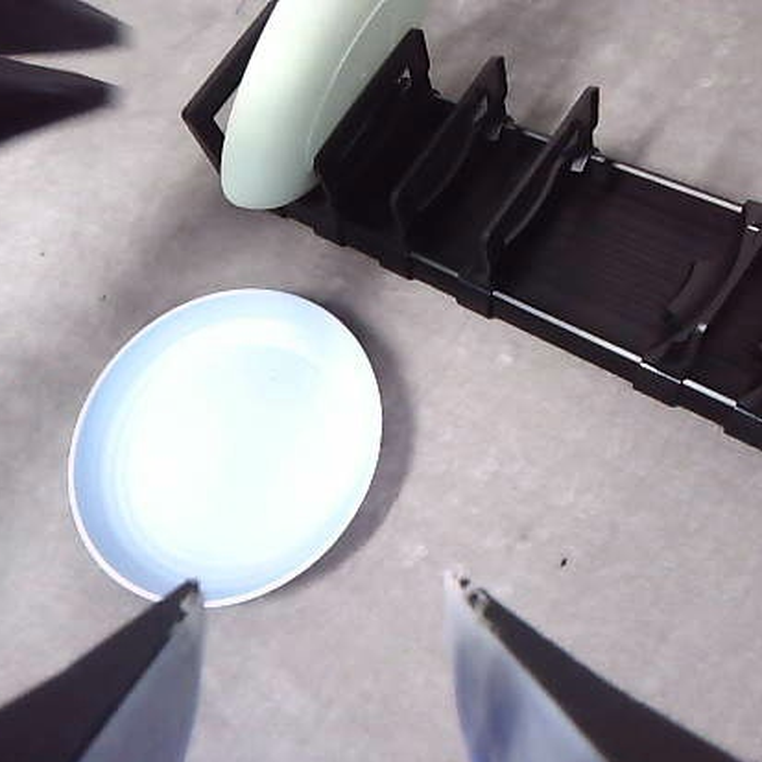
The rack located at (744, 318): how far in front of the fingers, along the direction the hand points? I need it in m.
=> About 0.319 metres
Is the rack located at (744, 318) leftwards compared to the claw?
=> No
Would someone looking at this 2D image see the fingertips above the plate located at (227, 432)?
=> No
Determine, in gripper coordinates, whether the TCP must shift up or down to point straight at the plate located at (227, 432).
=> Down
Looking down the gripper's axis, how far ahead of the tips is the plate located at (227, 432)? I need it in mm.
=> About 368 millimetres
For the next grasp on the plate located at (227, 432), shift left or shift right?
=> Left
